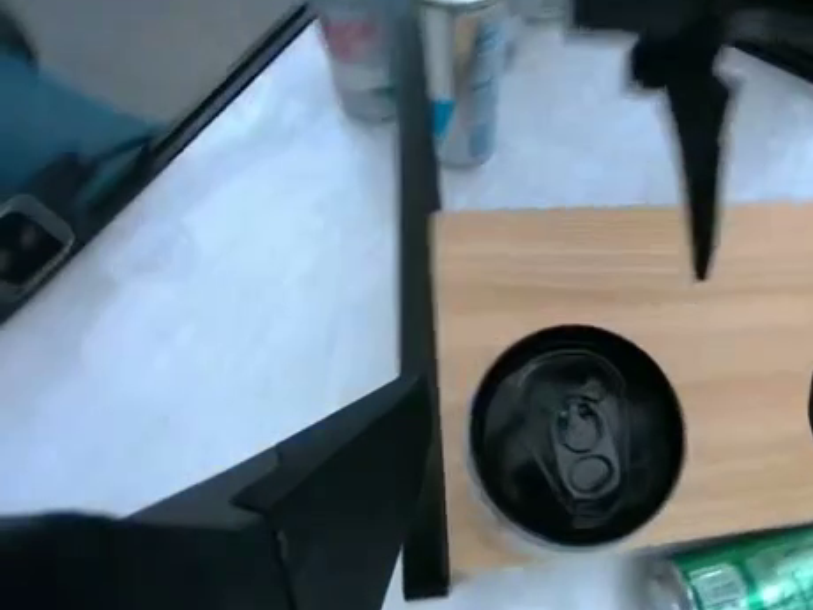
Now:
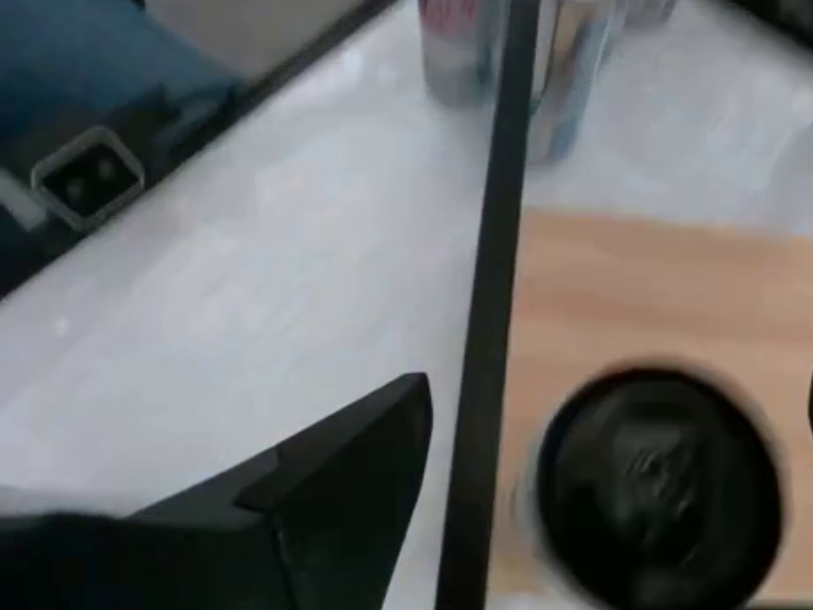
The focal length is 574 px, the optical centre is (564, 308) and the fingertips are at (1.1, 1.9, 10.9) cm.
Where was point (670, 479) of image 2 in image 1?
[586, 425]
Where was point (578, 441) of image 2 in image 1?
[503, 404]
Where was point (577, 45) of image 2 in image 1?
[475, 52]
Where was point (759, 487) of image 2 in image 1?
[666, 422]
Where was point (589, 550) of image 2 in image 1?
[520, 492]
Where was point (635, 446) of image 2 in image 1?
[553, 399]
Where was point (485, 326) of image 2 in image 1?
[416, 324]
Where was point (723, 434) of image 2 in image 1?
[631, 377]
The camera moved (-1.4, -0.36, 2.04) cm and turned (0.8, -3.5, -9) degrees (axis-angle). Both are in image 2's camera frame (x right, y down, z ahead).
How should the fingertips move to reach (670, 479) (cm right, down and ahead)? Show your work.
In image 1: (586, 425)
Lens distortion: small
With the camera's turn undone = (586, 425) rotated by (-0.8, 3.5, 9) degrees = (602, 439)
Parallax in x = 602 - 670 = -68 px
Pixels from centre = 602 - 564 = 38 px
Depth = (focal length × move right - pixels from centre × move ahead) / parallax = (574 × (-1.4) - 38 × 2.04) / (-68) = (-803.6 - 77.52) / (-68) = -881.12 / (-68) = 13.0 cm
Right of the camera = (x - centre x) × depth / focal length = (670 - 564) × 13.0 / 574 = 2.4 cm
Down from the camera = (y - centre y) × depth / focal length = (479 - 308) × 13.0 / 574 = 3.9 cm
Offset = (right, down, depth) - fingertips = (2.4, 3.9, 13.0) - (1.1, 1.9, 10.9) = (1.3, 2.0, 2.1) cm
If I closed now, would that point be between the fingertips? no
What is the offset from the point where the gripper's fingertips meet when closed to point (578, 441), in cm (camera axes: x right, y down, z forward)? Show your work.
In image 1: (503, 404)
Lens distortion: small
With the camera's turn undone = (503, 404) rotated by (-0.8, 3.5, 9) degrees = (523, 404)
Parallax in x = 523 - 578 = -55 px
Pixels from centre = 523 - 564 = -41 px
Depth = (focal length × move right - pixels from centre × move ahead) / parallax = (574 × (-1.4) - (-41) × 2.04) / (-55) = (-803.6 - (-83.64)) / (-55) = -719.96 / (-55) = 13.1 cm
Right of the camera = (x - centre x) × depth / focal length = (578 - 564) × 13.1 / 574 = 0.3 cm
Down from the camera = (y - centre y) × depth / focal length = (441 - 308) × 13.1 / 574 = 3.0 cm
Offset = (right, down, depth) - fingertips = (0.3, 3.0, 13.1) - (1.1, 1.9, 10.9) = (-0.8, 1.1, 2.2) cm
If I closed now, would that point be between the fingertips? no
